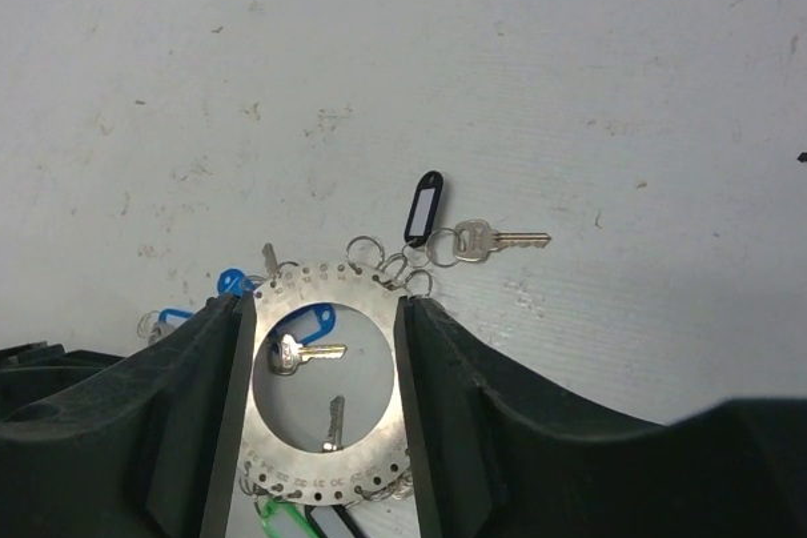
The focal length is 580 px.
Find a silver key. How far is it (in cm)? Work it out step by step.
Pixel: (481, 241)
Endpoints: (457, 241), (549, 241)
Span in pixels = 549 - 457 = 92 px
Physical span: about 5.1 cm
Depth = focal length * physical span / span in pixels = 580 * 5.1 / 92 = 32.2 cm
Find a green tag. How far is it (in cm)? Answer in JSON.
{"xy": [285, 525], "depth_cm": 33.5}
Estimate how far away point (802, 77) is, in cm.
28.5
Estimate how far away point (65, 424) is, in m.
0.067
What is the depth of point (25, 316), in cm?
48.6
